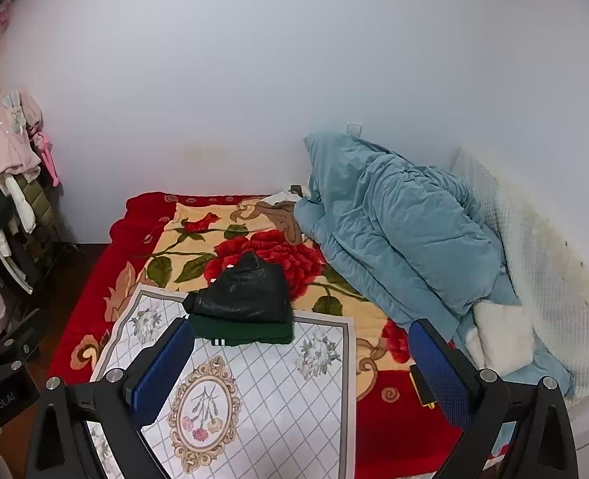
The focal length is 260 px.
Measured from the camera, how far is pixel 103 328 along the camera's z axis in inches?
35.12

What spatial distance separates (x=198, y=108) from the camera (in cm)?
122.1

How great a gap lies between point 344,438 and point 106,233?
7.184 ft

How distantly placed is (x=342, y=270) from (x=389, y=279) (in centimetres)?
23.1

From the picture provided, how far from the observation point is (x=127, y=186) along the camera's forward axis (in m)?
1.49

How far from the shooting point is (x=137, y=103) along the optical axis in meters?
1.13

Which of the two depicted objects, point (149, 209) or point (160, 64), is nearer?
point (160, 64)

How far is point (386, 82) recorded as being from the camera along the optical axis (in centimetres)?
115.0

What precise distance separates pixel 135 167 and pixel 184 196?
0.41 m

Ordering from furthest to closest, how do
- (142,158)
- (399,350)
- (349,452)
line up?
(142,158), (399,350), (349,452)

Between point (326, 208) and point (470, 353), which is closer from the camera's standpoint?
point (470, 353)

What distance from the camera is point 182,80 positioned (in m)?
1.09

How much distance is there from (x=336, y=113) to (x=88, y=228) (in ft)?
7.04

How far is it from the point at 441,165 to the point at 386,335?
1.22 metres

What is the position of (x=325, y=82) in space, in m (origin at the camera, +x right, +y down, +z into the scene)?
(0.159, -0.844, 1.167)

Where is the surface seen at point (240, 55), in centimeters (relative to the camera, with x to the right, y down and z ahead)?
(-28.6, -94.6, 103.6)

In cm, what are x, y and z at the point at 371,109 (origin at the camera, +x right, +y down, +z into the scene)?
(43.6, -74.8, 126.9)

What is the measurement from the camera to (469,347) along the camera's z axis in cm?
82.0

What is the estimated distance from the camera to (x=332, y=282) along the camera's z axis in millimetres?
1189

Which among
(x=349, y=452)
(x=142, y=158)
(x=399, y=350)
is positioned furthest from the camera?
(x=142, y=158)

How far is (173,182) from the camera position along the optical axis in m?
1.53

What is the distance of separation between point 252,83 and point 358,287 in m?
1.16
